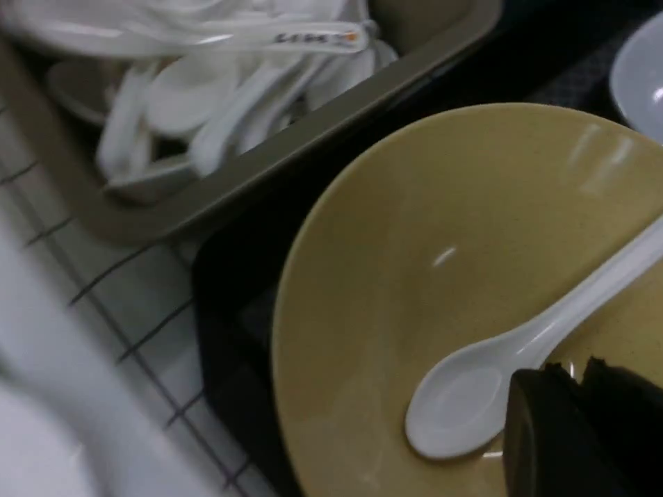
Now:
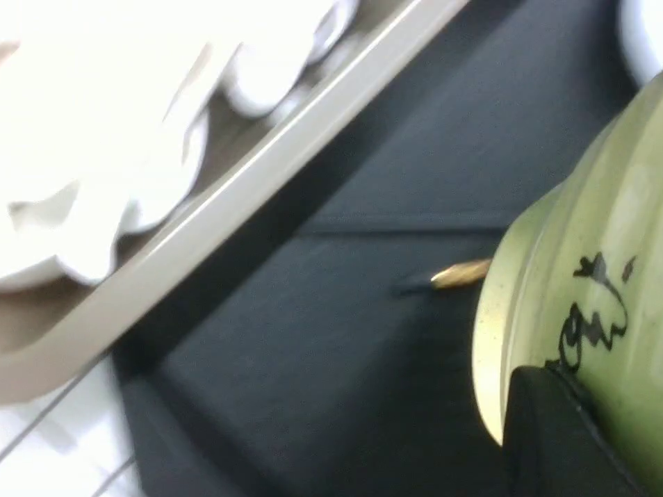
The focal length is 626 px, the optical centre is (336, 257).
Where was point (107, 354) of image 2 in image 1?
[188, 306]
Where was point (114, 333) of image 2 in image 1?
[202, 213]
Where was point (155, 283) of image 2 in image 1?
[235, 183]
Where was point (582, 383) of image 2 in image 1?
on the gripper
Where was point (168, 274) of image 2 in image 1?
[245, 178]
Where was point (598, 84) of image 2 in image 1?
hidden
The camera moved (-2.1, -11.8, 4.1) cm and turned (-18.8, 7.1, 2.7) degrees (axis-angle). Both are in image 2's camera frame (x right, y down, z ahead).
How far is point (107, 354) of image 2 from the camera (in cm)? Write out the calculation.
Same point in image 1: (188, 306)
Lens distortion: small
With the camera's turn undone = (188, 306) rotated by (18.8, -7.1, -2.7) degrees = (95, 104)
Disparity in y = 104 − 354 = -250 px
Pixels from centre = 104 − 257 = -153 px
Depth = (focal length × move down − pixels from centre × move ahead) ÷ disparity = (626 × (-11.8) − (-153) × 4.1) ÷ (-250) = (-7386.8 − (-627.3)) ÷ (-250) = -6759.5 ÷ (-250) = 27.0 cm
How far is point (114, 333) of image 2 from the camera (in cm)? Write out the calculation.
Same point in image 1: (202, 213)
Lens distortion: small
With the camera's turn undone = (202, 213) rotated by (18.8, -7.1, -2.7) degrees = (95, -3)
Disparity in y = -3 − 333 = -336 px
Pixels from centre = -3 − 257 = -260 px
Depth = (focal length × move down − pixels from centre × move ahead) ÷ disparity = (626 × (-11.8) − (-260) × 4.1) ÷ (-336) = (-7386.8 − (-1066)) ÷ (-336) = -6320.8 ÷ (-336) = 18.8 cm
